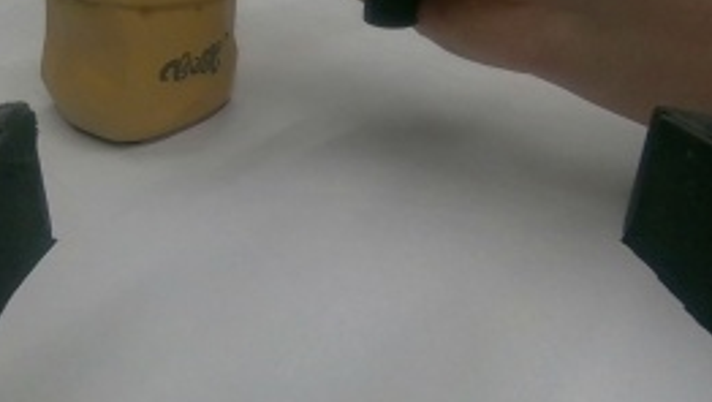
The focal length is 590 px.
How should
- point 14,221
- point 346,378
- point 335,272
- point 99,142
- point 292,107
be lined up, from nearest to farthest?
point 14,221 → point 346,378 → point 335,272 → point 99,142 → point 292,107

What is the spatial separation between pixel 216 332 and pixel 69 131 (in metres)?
0.122

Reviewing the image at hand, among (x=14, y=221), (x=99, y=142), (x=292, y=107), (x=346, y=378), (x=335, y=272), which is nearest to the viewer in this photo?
(x=14, y=221)

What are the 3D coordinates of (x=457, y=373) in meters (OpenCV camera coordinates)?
(0.030, 0.051, 0.180)

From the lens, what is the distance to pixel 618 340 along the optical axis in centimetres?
20.3

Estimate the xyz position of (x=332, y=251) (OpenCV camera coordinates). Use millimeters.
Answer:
(-9, 18, 211)

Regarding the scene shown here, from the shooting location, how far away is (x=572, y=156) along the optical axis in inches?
11.53

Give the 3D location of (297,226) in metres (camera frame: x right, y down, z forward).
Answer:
(-0.022, 0.009, 0.217)

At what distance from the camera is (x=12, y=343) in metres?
0.158

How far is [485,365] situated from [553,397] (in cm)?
2.1

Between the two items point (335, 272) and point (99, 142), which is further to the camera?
point (99, 142)

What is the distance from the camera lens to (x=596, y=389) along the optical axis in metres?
0.185

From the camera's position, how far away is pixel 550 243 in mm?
237

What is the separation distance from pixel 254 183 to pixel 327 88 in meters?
0.093

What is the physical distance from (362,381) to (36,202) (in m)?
0.114

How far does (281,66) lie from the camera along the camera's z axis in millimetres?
317

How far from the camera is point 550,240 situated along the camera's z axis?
239 millimetres

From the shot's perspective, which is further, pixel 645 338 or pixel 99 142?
pixel 99 142

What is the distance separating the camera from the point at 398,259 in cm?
21.4

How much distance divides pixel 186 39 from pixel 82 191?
70 millimetres

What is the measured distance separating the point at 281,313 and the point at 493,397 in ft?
0.219

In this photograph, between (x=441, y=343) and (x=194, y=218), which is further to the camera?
(x=194, y=218)

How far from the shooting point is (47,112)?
0.800 ft
